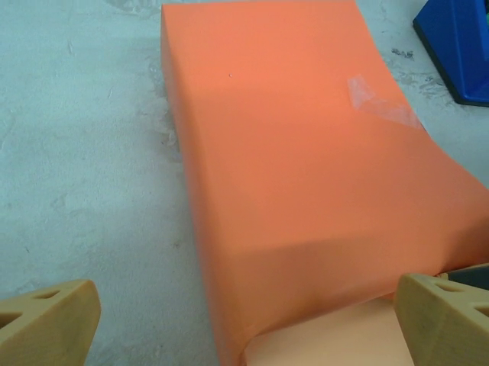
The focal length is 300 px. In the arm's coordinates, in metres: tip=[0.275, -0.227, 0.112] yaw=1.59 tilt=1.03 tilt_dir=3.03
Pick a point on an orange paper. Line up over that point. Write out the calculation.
Orange paper: pixel (323, 198)
Spot straight below the gripper: (227, 306)
Offset right in the image ≈ 0.047 m
Offset up in the image ≈ 0.052 m
Image right, in the arm's axes = (cos(yaw), sin(yaw)) = (cos(1.59), sin(1.59)) = (-0.019, 1.000)
Image up, in the arm's axes = (-sin(yaw), cos(yaw)) = (-1.000, -0.019)
Move = offset right × image right + offset up × image up = 0.047 × (-0.019, 1.000) + 0.052 × (-1.000, -0.019) = (-0.053, 0.046) m
Goal = tip + move = (0.275, -0.227) + (-0.053, 0.046) = (0.222, -0.181) m
Length of the move = √((-0.053)² + 0.046²) = 0.070 m
Lined up already (within 0.02 m)? 0.070 ≥ 0.02, so no
